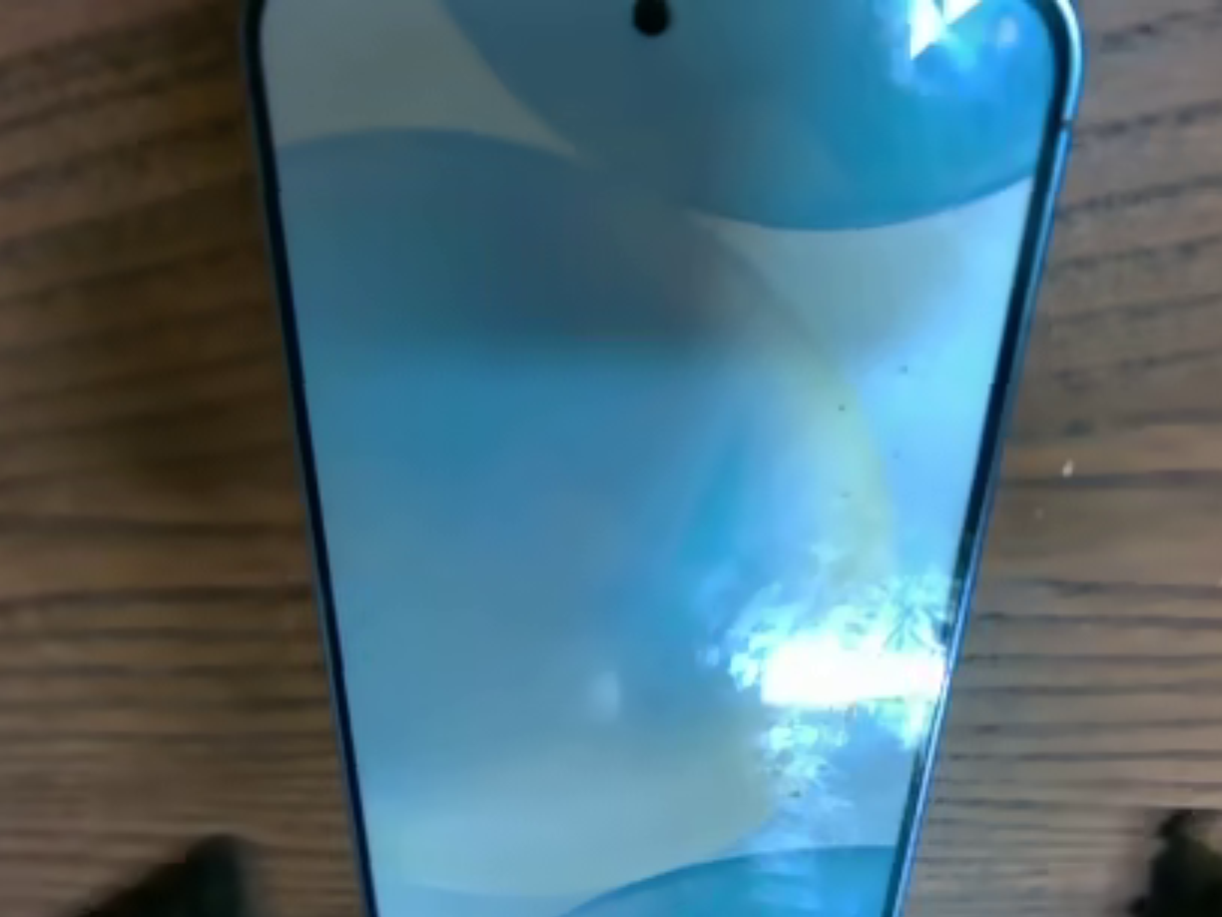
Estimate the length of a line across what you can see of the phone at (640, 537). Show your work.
Actual size: about 7.4 cm
Edges: (315, 537), (980, 537)
Apparent size = 980 - 315 = 665 px
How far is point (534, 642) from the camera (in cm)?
11.3
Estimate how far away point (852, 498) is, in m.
0.103
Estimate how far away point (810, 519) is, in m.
0.104
